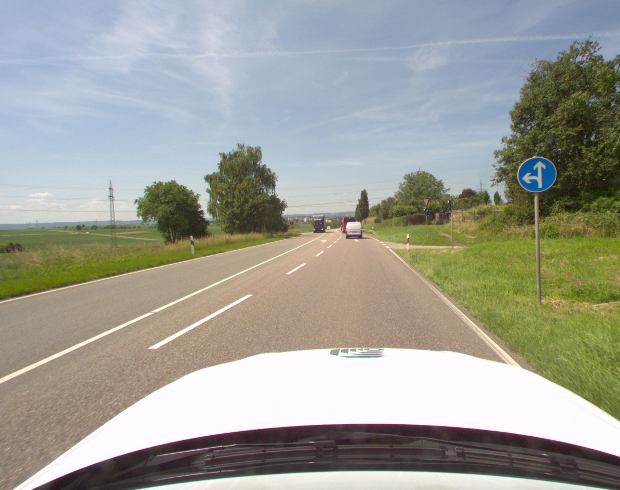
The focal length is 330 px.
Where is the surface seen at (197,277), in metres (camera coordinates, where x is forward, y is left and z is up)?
(11.14, 3.46, -0.98)

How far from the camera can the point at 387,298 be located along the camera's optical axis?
684cm

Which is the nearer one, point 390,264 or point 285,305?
point 285,305

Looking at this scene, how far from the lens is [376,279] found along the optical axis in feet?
30.3

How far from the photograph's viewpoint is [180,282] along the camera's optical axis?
33.5 ft

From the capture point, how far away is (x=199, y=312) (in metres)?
6.39

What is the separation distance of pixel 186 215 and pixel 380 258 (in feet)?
193

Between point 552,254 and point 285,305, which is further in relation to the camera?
point 552,254

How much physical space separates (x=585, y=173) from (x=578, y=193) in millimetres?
2051

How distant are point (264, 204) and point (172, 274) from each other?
3288 centimetres

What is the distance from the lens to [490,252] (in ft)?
40.2

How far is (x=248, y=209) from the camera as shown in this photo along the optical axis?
41.6 meters

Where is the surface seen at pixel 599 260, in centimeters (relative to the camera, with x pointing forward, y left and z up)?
(780, -757, -41)

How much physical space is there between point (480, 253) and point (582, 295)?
7.00 metres

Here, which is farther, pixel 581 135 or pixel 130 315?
pixel 581 135

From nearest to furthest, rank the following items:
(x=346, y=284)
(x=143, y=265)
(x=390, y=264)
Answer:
(x=346, y=284), (x=390, y=264), (x=143, y=265)

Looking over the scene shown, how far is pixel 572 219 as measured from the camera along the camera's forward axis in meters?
18.4

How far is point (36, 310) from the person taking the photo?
7455 millimetres

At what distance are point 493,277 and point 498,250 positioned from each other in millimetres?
5818

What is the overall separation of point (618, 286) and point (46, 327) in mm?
10100

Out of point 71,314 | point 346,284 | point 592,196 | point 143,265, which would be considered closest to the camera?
point 71,314

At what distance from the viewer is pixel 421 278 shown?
30.1ft

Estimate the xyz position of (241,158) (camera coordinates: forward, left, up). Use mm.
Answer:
(51648, 10098, 13164)
